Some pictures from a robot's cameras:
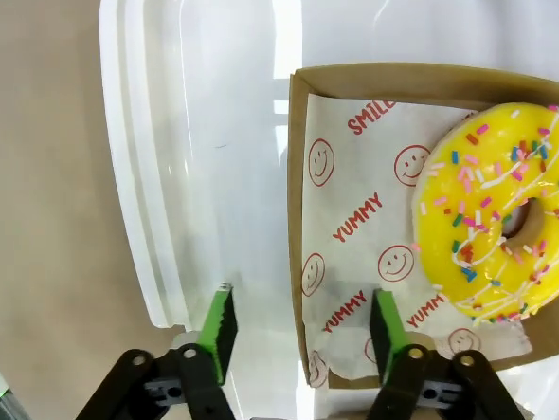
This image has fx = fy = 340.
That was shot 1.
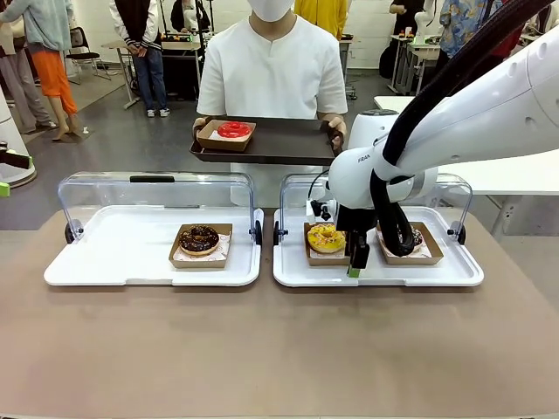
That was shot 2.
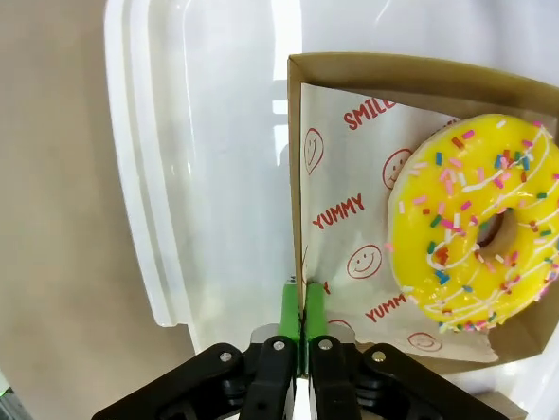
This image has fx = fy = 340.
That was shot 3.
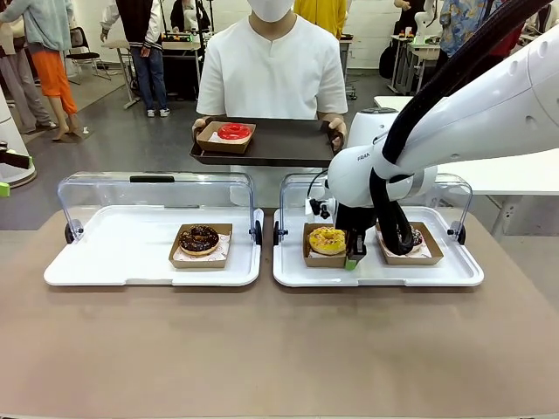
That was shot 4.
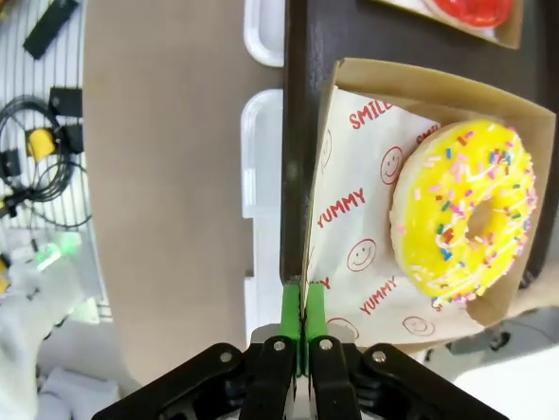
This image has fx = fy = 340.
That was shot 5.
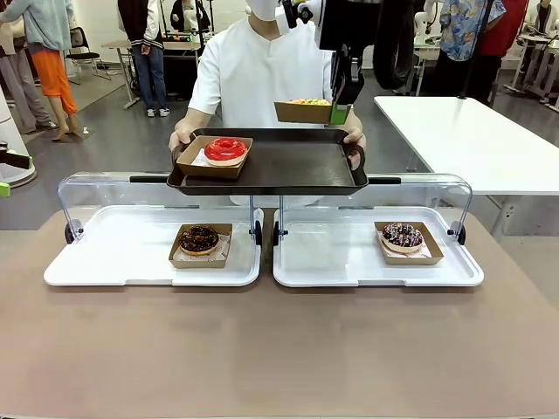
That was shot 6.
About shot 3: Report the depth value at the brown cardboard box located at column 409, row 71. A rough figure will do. 12 cm
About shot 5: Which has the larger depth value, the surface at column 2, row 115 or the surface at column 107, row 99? The surface at column 2, row 115
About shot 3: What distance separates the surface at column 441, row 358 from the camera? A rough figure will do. 15 cm
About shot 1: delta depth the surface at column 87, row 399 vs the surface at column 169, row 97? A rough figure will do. 10 cm
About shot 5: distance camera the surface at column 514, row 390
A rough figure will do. 73 cm
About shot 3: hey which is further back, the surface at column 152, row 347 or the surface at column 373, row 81 The surface at column 152, row 347
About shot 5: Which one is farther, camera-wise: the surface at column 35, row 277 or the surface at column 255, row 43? The surface at column 35, row 277
